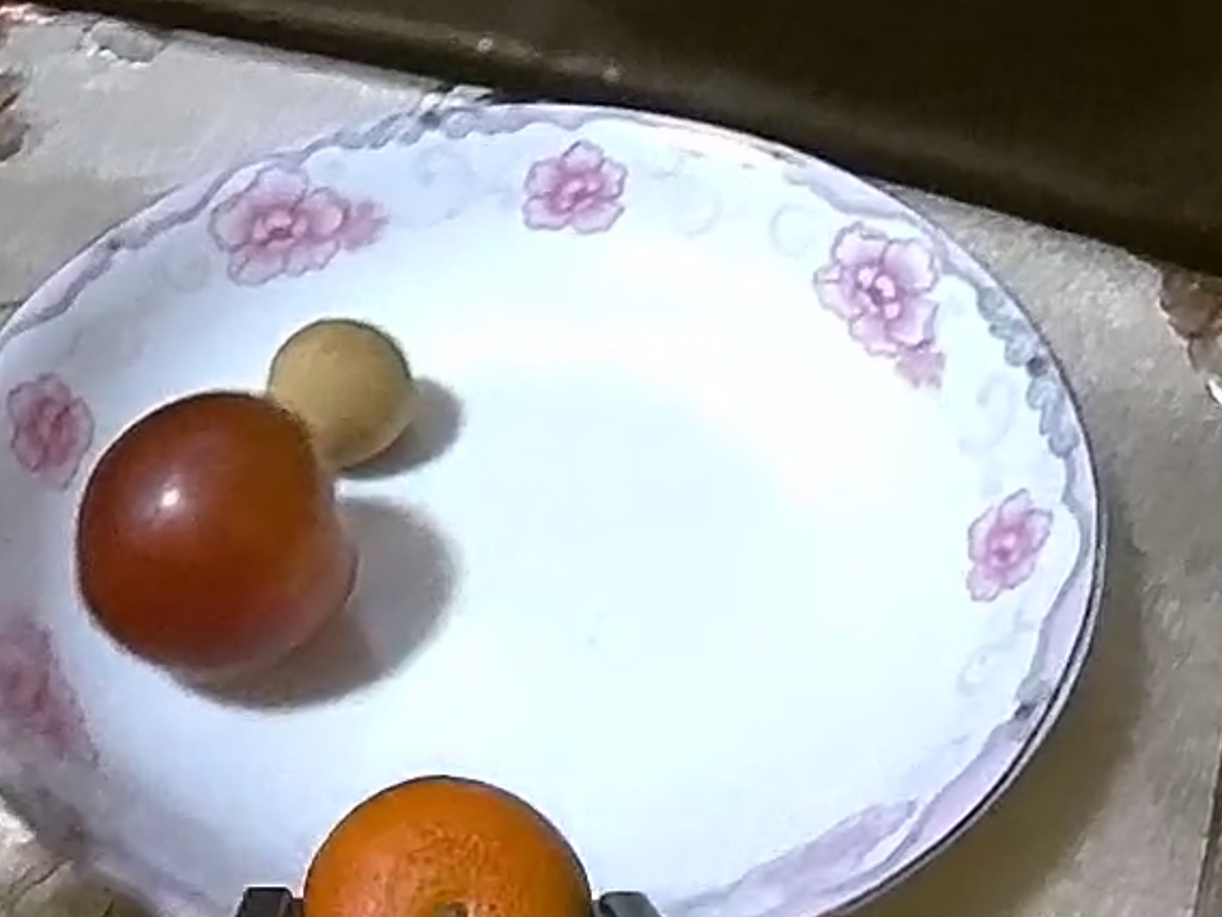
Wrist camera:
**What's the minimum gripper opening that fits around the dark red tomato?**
0.039 meters

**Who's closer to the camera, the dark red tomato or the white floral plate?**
The dark red tomato

